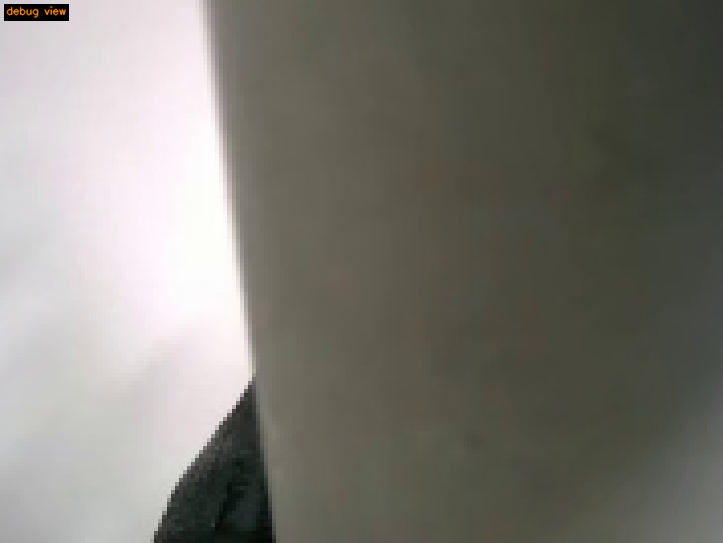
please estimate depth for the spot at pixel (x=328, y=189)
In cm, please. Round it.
9 centimetres
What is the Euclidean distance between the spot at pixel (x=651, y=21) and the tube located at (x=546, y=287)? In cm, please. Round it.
3 centimetres
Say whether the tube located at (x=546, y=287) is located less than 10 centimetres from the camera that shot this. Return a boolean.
True
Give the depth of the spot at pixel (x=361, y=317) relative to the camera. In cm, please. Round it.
8 centimetres
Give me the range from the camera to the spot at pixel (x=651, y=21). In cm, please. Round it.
7 centimetres
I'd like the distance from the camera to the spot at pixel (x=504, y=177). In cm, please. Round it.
7 centimetres
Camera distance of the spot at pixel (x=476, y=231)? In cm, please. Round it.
7 centimetres
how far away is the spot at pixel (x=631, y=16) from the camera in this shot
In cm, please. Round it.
7 centimetres
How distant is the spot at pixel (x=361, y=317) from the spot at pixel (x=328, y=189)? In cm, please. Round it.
2 centimetres
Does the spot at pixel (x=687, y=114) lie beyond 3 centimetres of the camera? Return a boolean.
True
